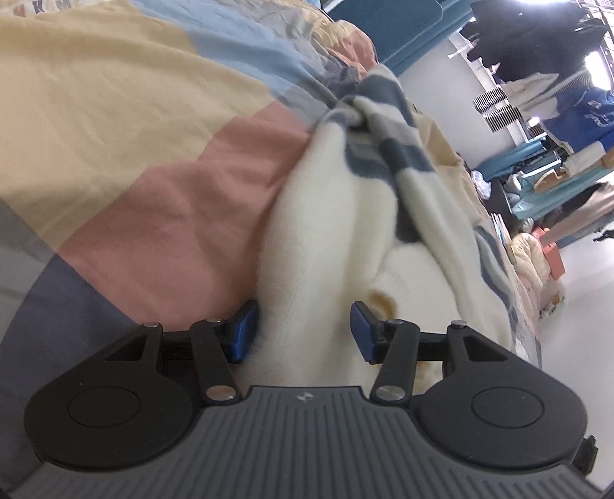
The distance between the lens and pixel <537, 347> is 81.3 centimetres.
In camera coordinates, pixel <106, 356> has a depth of 6.7 centimetres.
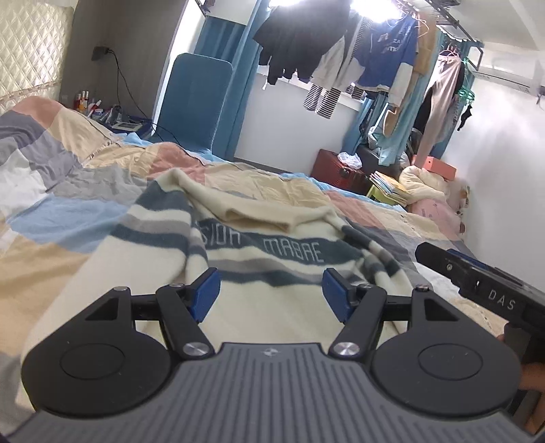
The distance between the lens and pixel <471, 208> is 166.7 centimetres.
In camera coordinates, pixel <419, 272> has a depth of 64.1 centimetres.
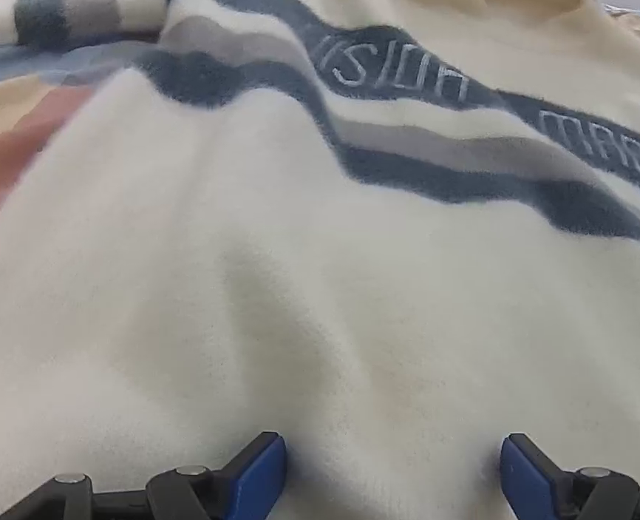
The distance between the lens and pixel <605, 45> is 43.8 centimetres.
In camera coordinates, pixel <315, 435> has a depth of 14.7 centimetres.
